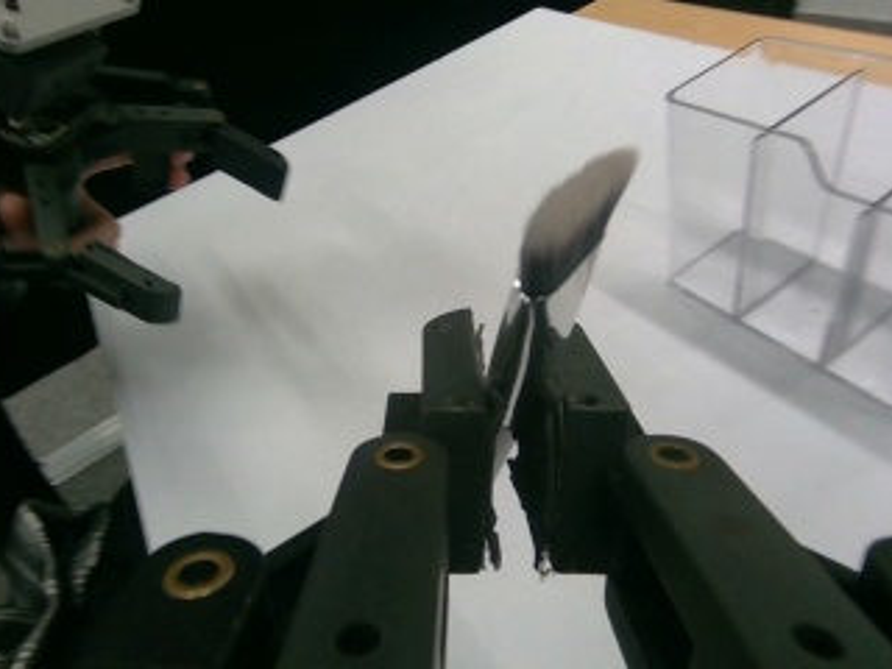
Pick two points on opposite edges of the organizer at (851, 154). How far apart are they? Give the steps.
Actual size ≈ 12.8 cm
Opposite edges: (848, 51), (848, 380)
Apparent size = 380 - 51 = 329 px
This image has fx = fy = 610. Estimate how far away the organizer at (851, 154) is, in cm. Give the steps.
Distance = focal length * actual size / apparent size = 610 * 12.8 / 329 = 23.7 cm
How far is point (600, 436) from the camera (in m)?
0.076
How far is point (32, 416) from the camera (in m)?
1.530
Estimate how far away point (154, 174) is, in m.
0.297
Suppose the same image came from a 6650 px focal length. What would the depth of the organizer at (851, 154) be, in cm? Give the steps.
Distance = focal length * actual size / apparent size = 6650 * 12.8 / 329 = 258.7 cm
